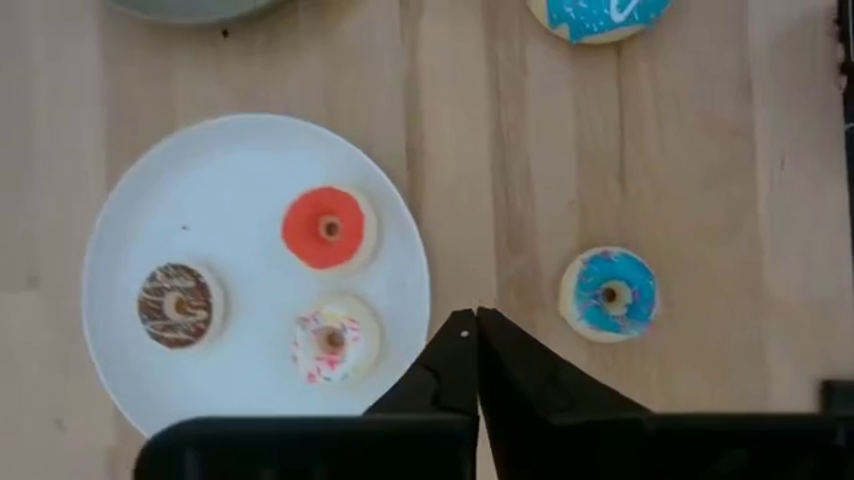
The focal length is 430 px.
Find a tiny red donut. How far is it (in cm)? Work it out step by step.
Position in the image: (330, 219)
Edge pixels: (282, 228), (375, 228)
Size in the image = 375 − 282 = 93 px
True size ≈ 5.0 cm
Distance = focal length × true size ÷ size in the image = 430 × 5.0 ÷ 93 = 23.1 cm
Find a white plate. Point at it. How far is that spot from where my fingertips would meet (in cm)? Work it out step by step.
Where the fingertips would meet: at (470, 320), depth ≈ 11.0 cm
White plate: at (200, 199), depth ≈ 25.6 cm
Ahead = object depth − fingertip depth = 25.6 − 11.0 = 14.6 cm
Right of the fingertips ≈ -14.7 cm
Down from the fingertips ≈ -4.6 cm
Distance = √(ahead² + right² + down²) = √(14.6² + (-14.7)² + (-4.6)²) = 21.2 cm
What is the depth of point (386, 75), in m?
0.252
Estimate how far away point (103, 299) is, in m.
0.249
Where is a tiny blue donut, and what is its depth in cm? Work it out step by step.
Position in the image: (609, 288)
Edge pixels: (561, 294), (657, 294)
Size in the image = 657 − 561 = 96 px
True size ≈ 4.9 cm
Distance = focal length × true size ÷ size in the image = 430 × 4.9 ÷ 96 = 21.9 cm
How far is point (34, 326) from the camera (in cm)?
27.1
